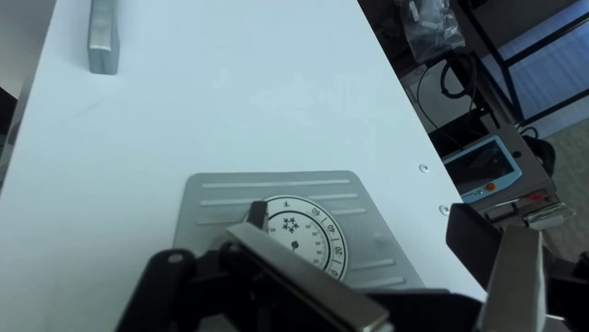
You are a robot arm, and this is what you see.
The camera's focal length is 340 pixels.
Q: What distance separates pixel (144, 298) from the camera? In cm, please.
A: 8.4
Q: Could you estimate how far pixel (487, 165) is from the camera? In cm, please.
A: 161.0
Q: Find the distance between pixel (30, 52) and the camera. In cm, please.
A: 88.8
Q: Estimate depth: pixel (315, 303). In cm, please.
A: 7.9
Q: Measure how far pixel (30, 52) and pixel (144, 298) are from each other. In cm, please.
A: 109.2
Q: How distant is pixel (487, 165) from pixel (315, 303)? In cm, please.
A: 178.0
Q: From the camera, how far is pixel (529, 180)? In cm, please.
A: 151.9
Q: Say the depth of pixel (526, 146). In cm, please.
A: 157.6
